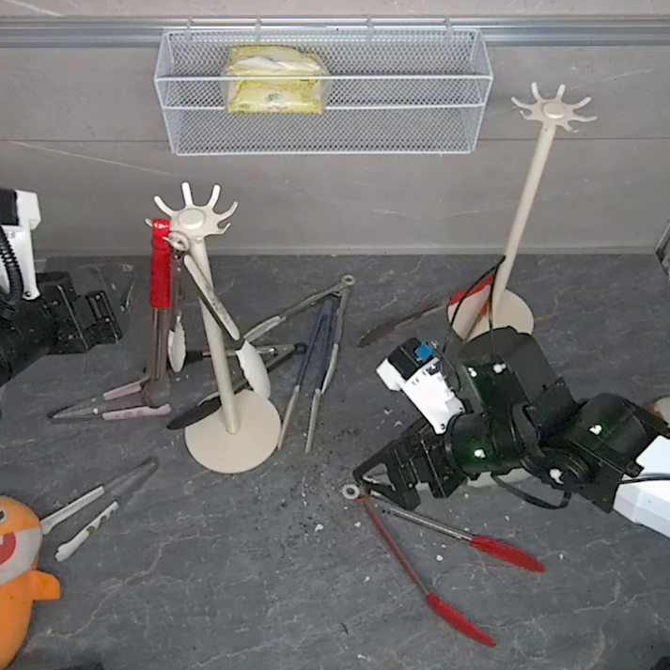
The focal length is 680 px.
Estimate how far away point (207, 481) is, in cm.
95.7
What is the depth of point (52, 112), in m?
1.050
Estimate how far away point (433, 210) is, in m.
1.205
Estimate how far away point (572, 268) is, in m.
1.220
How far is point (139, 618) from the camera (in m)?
0.841
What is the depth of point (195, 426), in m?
1.002
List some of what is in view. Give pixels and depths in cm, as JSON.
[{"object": "red tipped steel tongs", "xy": [503, 552], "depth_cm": 90.9}, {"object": "slim white tipped tongs", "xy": [49, 521], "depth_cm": 90.6}, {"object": "blue handled cream tongs", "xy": [331, 327], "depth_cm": 111.9}, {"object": "white wire mesh basket", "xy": [426, 96], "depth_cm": 90.6}, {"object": "steel tongs with ring", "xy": [346, 281], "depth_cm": 117.6}]
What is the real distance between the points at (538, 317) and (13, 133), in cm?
90.0
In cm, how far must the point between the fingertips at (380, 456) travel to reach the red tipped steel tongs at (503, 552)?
29.2
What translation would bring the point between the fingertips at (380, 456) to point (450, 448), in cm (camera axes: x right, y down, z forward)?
5.8, -2.6, -9.2
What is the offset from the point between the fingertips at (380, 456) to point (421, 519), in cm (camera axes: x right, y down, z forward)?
7.2, 11.7, 16.2
